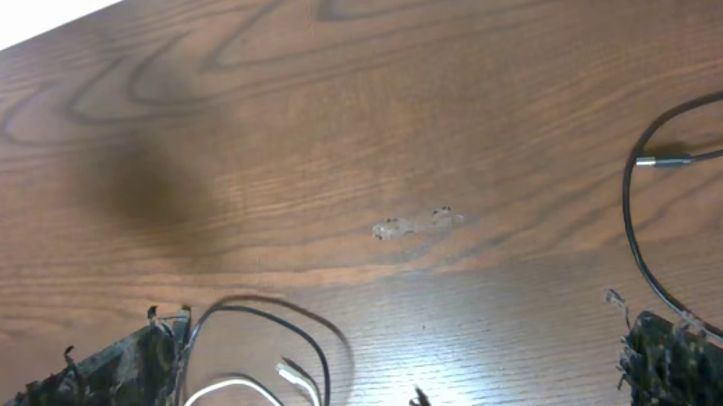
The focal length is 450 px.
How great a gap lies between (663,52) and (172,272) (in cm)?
49.2

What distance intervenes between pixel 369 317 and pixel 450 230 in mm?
107

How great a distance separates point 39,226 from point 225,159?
267 mm

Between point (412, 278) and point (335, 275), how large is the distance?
7.2cm

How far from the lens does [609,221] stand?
342 mm

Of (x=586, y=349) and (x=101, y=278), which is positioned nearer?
(x=586, y=349)

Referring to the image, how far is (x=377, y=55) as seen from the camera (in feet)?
1.353

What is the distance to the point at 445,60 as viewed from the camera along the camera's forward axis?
39.1 cm

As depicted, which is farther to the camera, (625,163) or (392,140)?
(392,140)

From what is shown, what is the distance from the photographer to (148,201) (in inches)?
19.57

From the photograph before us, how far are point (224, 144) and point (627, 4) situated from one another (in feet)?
1.254

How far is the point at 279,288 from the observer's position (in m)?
0.439

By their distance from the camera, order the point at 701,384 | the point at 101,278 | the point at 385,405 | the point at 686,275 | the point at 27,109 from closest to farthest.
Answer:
the point at 701,384
the point at 686,275
the point at 385,405
the point at 101,278
the point at 27,109

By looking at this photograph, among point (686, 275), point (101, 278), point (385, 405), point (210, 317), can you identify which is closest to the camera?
point (686, 275)

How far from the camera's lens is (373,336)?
406 mm

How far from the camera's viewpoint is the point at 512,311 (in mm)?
365

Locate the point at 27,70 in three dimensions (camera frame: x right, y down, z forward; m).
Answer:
(-0.405, -0.161, 0.567)

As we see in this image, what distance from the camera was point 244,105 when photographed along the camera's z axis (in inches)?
18.08

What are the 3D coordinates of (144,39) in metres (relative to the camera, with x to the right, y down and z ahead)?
(-0.237, -0.179, 0.506)

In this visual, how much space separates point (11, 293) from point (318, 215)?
16.34 inches

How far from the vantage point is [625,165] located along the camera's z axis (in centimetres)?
33.9

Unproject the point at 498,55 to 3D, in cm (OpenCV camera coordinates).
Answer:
(11.7, -12.5, 37.5)

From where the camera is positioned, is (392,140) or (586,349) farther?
(392,140)
